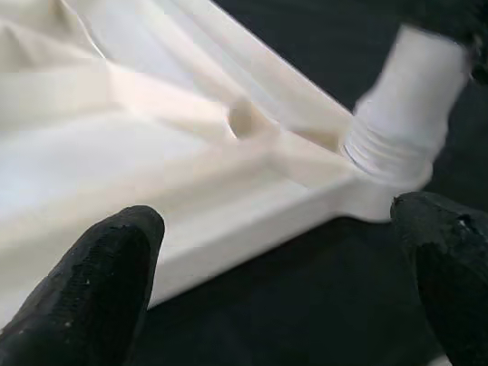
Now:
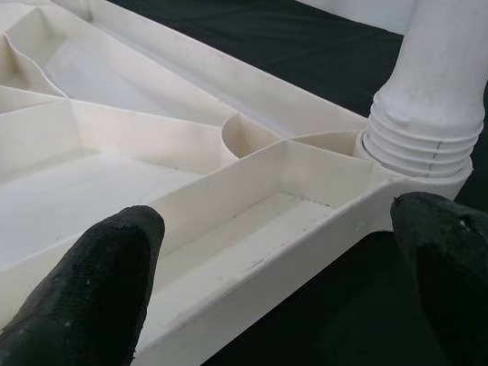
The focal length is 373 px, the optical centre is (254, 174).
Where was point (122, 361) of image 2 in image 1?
on the gripper
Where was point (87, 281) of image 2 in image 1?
on the gripper
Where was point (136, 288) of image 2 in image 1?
on the gripper
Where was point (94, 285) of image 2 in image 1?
on the gripper
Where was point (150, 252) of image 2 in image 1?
on the gripper
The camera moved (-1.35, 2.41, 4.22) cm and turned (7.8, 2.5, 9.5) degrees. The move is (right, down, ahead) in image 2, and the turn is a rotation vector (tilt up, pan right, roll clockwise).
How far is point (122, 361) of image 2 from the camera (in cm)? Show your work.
Match in image 1: it moves with the camera, so can't triangulate
Depth ≈ 6.9 cm
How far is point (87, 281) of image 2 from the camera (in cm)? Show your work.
Match in image 1: it moves with the camera, so can't triangulate
Depth ≈ 6.5 cm
